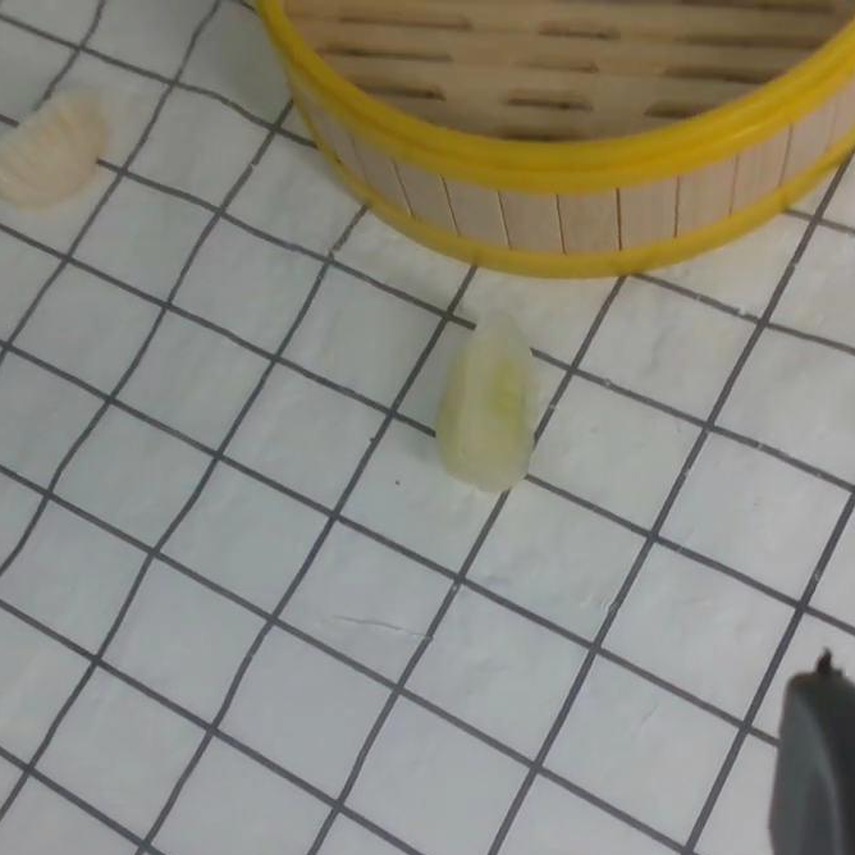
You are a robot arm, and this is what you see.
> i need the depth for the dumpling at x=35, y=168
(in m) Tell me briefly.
From the lens, the dumpling at x=35, y=168 is about 0.437 m away.
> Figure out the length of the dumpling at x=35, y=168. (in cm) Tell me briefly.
A ruler laid along the dumpling at x=35, y=168 would read about 5.1 cm.
